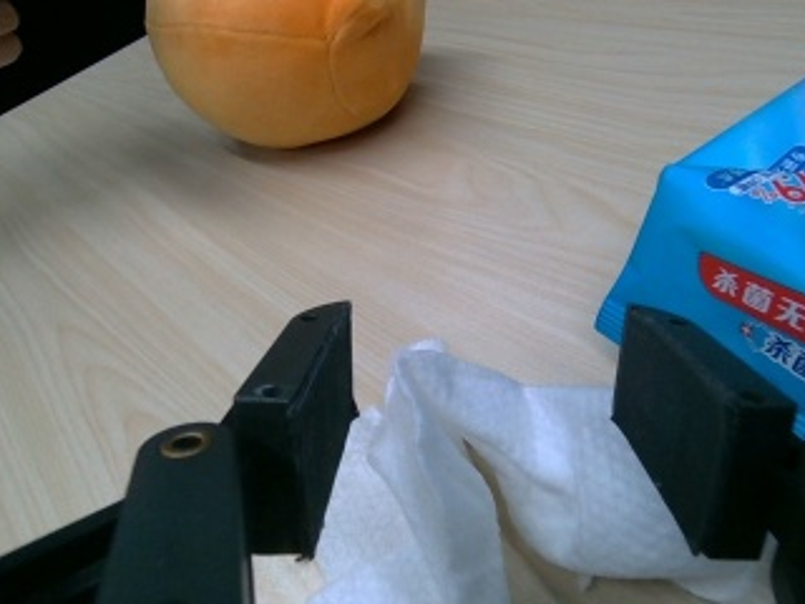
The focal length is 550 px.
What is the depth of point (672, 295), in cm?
13.8
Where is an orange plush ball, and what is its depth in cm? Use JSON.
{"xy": [290, 69], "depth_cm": 25.2}
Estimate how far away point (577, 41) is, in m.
0.324
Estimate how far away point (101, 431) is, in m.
0.208
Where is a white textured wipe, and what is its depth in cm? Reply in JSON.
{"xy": [612, 534], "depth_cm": 12.0}
